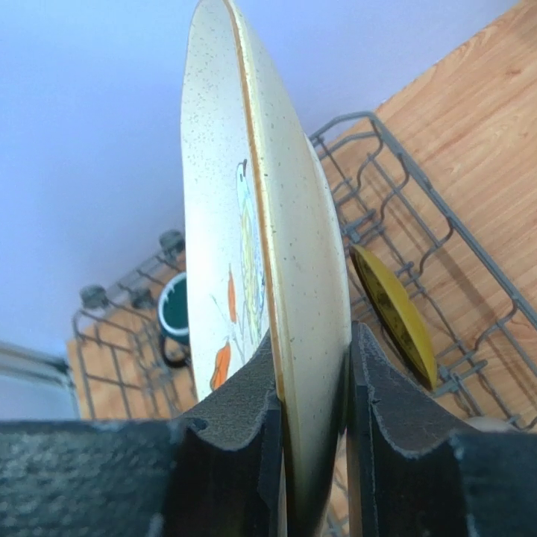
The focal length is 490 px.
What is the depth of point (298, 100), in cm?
57.9
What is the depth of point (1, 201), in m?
0.501
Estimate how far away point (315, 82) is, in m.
0.572
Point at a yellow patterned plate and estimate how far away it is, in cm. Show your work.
Position in the image: (397, 312)
Edge pixels: (359, 246), (436, 382)
Size in the image = sqrt((436 - 359)^2 + (382 - 246)^2) = 156 px
True size: about 12.9 cm
Depth = focal length * true size / size in the image = 490 * 12.9 / 156 = 40.5 cm
